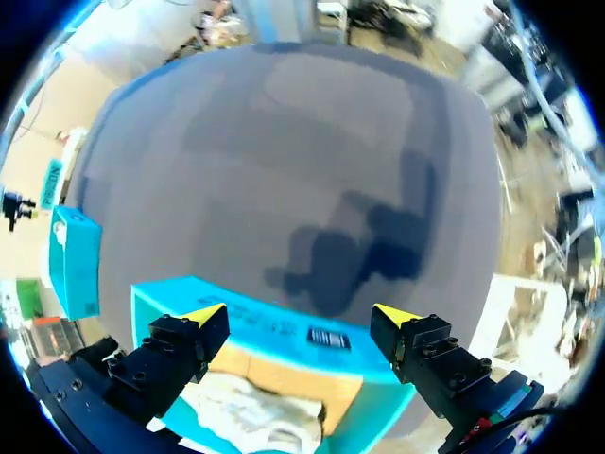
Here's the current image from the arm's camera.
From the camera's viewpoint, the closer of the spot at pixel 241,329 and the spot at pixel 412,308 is the spot at pixel 241,329.
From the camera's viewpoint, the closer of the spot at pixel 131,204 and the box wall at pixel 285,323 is the box wall at pixel 285,323.
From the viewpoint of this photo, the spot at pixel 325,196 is 312 mm away.
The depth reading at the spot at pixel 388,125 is 312 mm.
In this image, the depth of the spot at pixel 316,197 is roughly 313 mm.
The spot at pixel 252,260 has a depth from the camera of 315 mm.
